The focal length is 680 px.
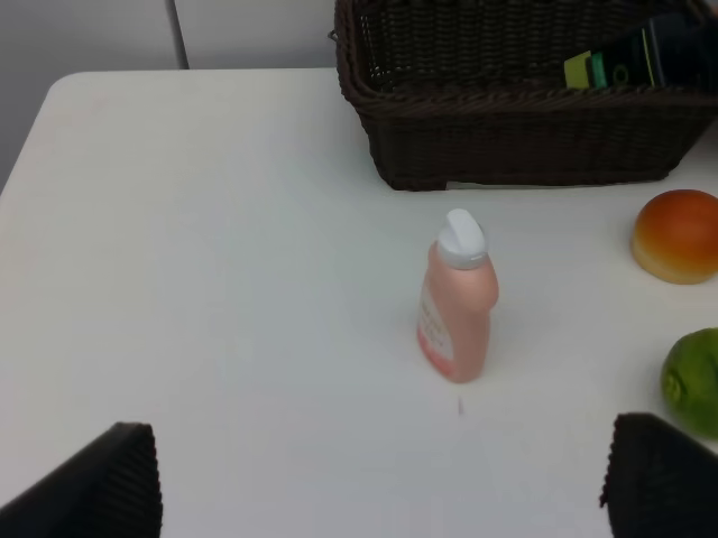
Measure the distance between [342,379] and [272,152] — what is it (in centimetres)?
23.6

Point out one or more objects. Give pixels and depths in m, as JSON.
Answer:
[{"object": "pink bottle", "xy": [458, 304], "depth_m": 0.368}, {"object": "dark basket", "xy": [516, 147], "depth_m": 0.503}]

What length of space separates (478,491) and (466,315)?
0.329 ft

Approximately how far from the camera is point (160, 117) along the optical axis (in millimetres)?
614

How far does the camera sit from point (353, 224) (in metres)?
0.526

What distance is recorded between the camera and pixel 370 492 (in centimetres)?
38.3

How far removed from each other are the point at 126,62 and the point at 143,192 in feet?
0.707

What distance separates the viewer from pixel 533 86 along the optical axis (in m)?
0.642

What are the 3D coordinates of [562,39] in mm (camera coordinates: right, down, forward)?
(180, -214, 628)

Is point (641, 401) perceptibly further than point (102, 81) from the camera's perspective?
No

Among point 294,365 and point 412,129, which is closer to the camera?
point 294,365

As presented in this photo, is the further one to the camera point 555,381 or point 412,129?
point 412,129

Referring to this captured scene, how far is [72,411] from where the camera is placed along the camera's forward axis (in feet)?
1.363

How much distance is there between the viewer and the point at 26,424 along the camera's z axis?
0.410 m

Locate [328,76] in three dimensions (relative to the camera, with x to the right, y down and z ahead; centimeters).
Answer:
(-3.6, -19.1, 65.9)

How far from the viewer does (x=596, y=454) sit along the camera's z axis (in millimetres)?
398

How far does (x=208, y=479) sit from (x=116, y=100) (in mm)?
393

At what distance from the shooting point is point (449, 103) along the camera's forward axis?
1.498 ft
